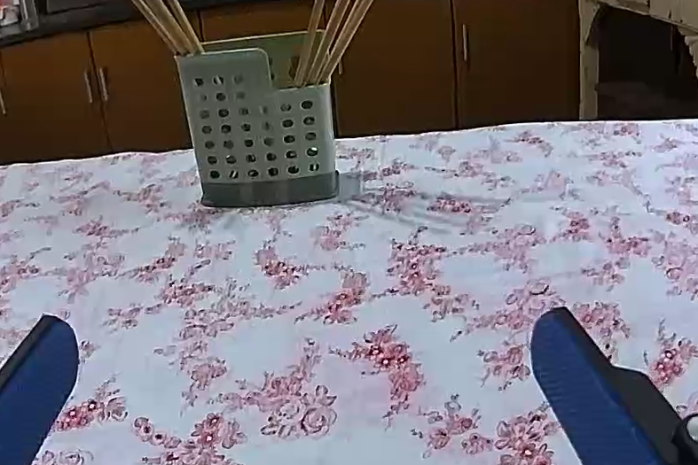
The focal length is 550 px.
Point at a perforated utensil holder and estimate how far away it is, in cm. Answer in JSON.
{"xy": [264, 138], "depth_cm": 47.5}
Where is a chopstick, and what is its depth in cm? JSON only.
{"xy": [181, 14], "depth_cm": 44.3}
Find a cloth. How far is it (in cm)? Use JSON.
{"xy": [304, 450], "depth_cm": 23.6}
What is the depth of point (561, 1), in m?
1.50
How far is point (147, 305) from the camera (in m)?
0.36
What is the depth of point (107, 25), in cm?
162.6
